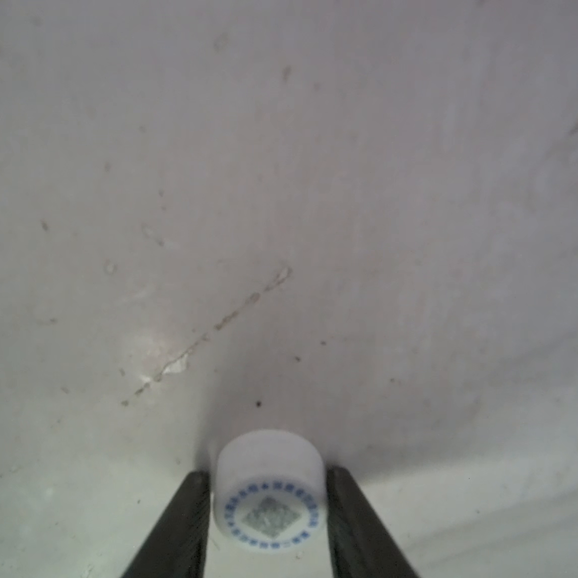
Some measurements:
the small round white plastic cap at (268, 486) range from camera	3.2 in
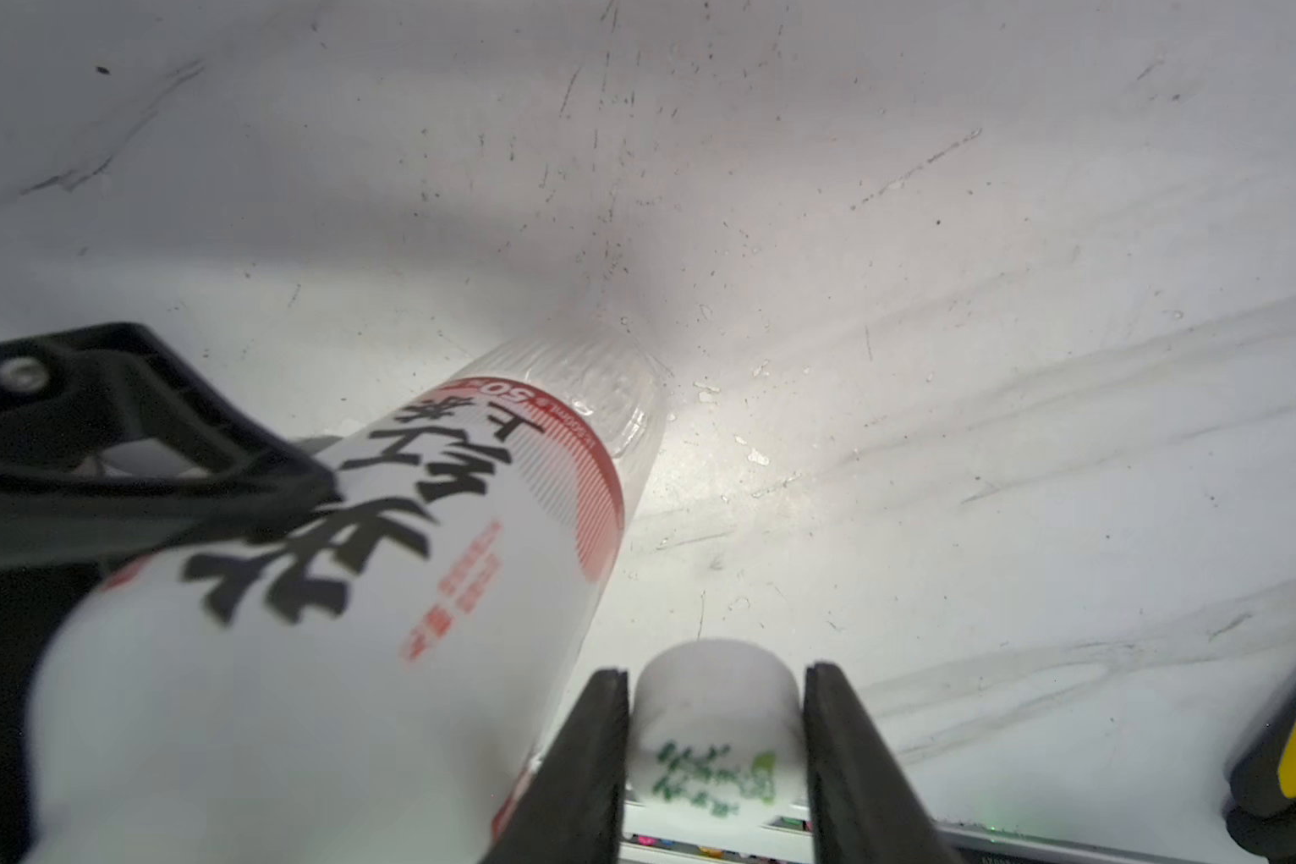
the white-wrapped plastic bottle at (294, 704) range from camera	2.9 in
